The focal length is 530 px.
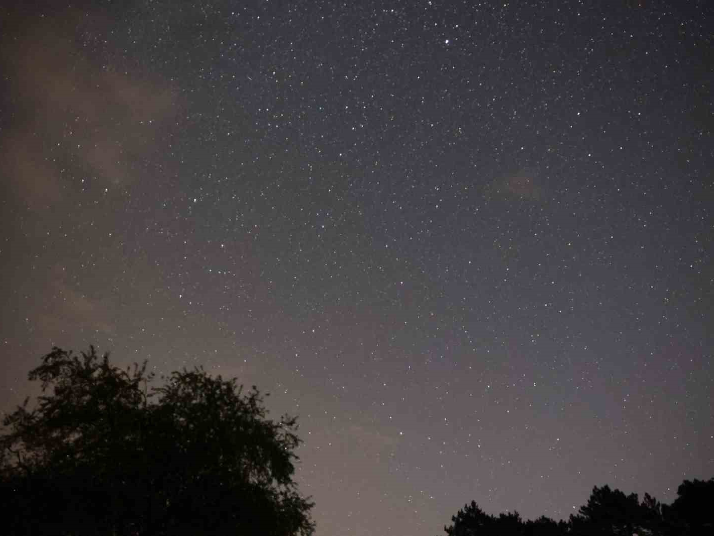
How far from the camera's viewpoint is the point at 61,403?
22351 millimetres

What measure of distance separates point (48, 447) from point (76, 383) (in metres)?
2.63

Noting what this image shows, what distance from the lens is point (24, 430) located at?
22.2 metres

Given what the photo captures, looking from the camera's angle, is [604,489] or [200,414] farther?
[604,489]

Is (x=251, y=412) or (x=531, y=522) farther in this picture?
(x=531, y=522)

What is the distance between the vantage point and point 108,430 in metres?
21.2

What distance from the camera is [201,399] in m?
24.0

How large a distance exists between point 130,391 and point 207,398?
3.22 meters

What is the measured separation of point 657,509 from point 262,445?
35267mm

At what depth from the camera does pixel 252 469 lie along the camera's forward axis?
23386 mm

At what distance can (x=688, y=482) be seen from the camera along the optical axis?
37207 mm

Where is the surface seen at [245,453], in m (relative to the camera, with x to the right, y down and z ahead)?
(-4.88, 8.13, 23.15)

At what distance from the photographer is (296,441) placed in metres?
25.7

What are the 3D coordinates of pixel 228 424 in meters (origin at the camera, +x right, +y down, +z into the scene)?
(-5.52, 6.77, 22.82)

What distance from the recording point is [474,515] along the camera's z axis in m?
55.7

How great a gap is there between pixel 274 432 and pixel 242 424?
1926mm

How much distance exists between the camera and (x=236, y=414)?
78.0 feet

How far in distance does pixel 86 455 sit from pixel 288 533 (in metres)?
9.02

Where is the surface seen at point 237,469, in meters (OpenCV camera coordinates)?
(-4.99, 8.47, 22.19)

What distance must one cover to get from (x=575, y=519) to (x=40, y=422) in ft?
151

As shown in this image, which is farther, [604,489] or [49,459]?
[604,489]
